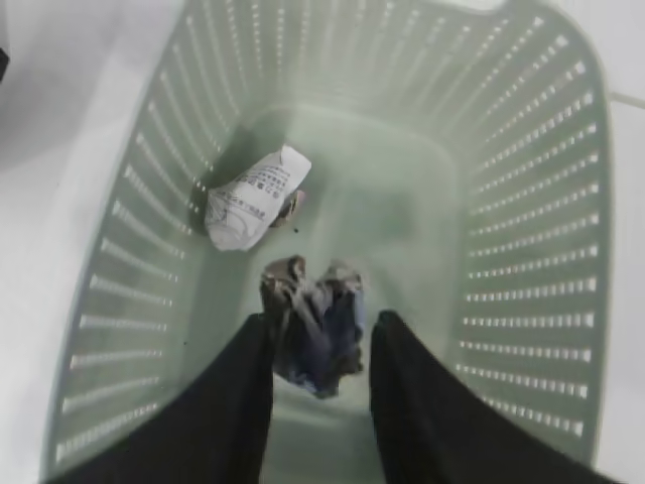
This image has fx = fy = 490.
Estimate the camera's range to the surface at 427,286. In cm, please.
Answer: The camera is 23.8 centimeters from the surface at 427,286.
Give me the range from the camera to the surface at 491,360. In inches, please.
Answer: 8.1 inches or so.
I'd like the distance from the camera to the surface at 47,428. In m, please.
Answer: About 0.126 meters from the camera.
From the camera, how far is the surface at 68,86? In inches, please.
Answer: 9.5 inches.
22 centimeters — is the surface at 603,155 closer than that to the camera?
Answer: Yes
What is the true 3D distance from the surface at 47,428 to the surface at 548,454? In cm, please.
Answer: Approximately 11.8 centimeters.
